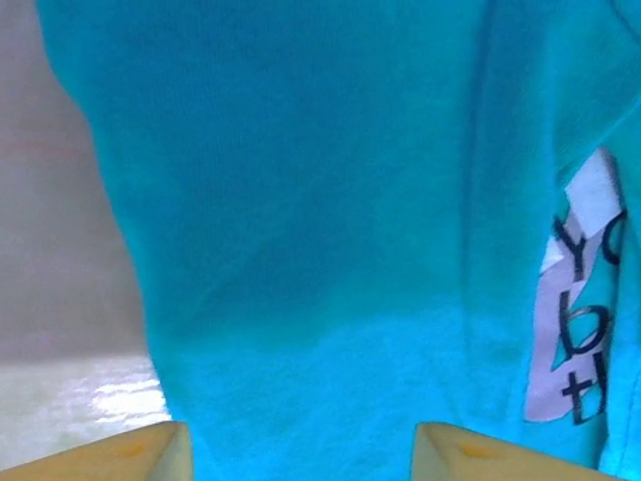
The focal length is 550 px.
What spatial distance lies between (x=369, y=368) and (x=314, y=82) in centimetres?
5.3

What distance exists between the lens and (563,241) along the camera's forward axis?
122 mm

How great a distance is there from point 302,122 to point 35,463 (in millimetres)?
63

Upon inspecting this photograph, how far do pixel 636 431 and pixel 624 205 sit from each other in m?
0.06

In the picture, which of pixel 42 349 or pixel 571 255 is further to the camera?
pixel 571 255

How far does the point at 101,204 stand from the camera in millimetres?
95

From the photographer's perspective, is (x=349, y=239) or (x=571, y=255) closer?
(x=349, y=239)

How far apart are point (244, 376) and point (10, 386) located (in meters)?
0.04

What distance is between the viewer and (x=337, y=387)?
0.10m

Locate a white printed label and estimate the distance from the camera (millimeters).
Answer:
[575,314], 130 millimeters

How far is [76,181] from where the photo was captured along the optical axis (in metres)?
0.09

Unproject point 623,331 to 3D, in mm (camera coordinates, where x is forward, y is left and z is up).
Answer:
(129, -69, -21)

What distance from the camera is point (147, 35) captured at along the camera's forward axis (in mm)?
78

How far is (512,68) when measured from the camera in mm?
94

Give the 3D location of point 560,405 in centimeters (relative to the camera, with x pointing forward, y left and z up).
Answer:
(13.7, -5.9, -4.1)

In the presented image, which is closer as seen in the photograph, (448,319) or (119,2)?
(119,2)

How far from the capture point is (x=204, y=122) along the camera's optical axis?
8.5cm

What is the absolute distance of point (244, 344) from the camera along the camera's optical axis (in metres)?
0.10
